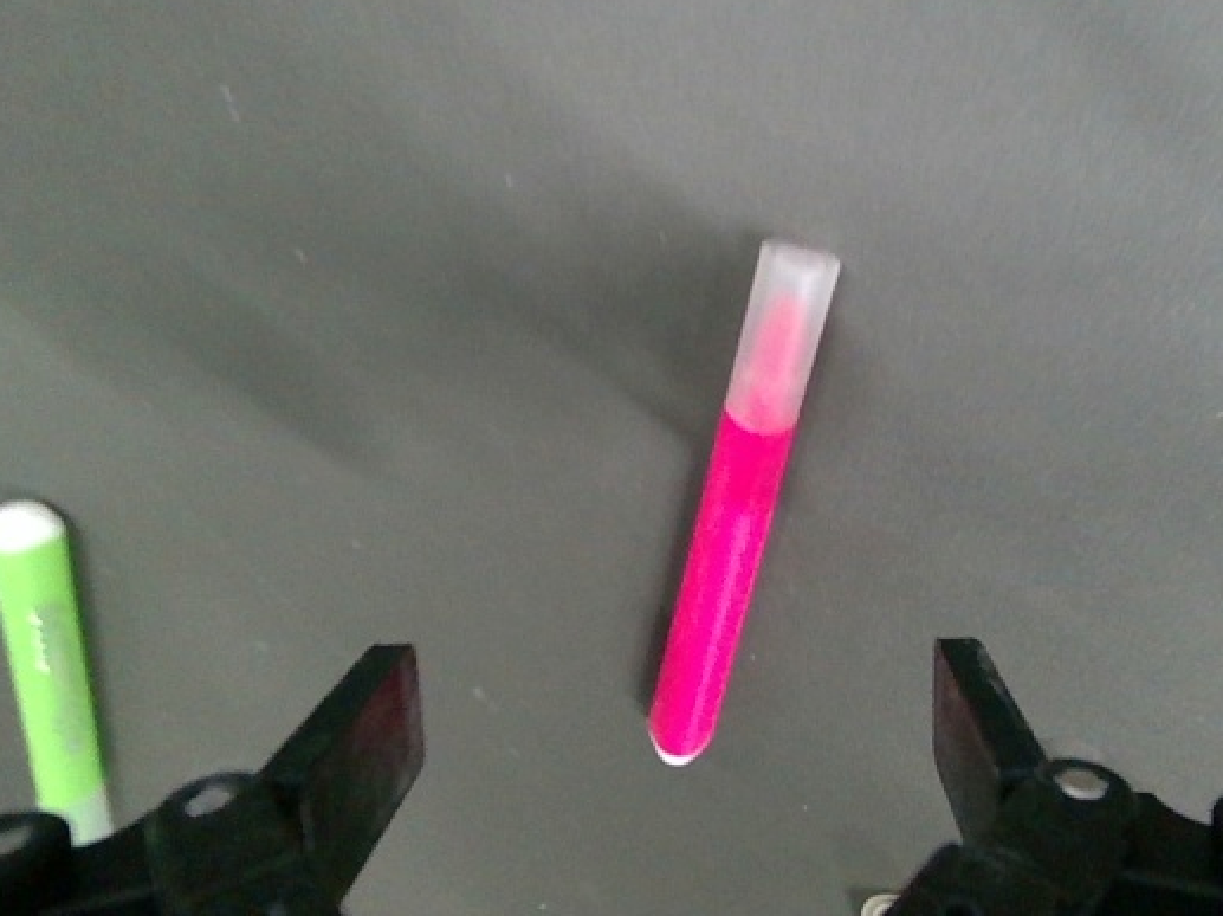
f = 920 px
Quick check: width of the pink marker at 796,278, in m?
0.015 m

Where along the depth axis is the pink marker at 796,278, counting from the camera, in m?
0.177 m

